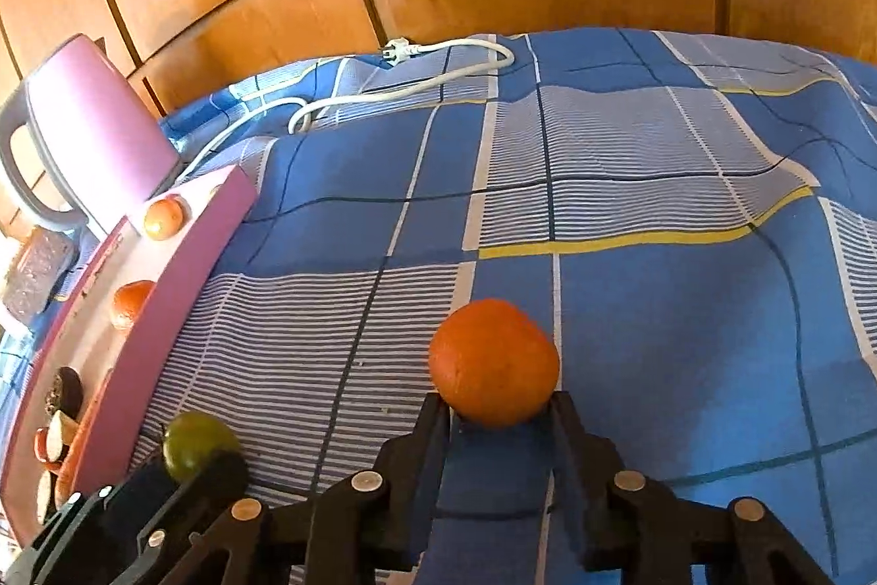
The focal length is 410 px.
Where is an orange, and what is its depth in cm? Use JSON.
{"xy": [492, 363], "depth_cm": 10.6}
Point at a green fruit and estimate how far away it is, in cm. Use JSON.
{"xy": [196, 435], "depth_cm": 11.1}
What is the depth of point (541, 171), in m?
0.213
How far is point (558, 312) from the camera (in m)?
0.152
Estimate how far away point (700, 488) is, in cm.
9.6
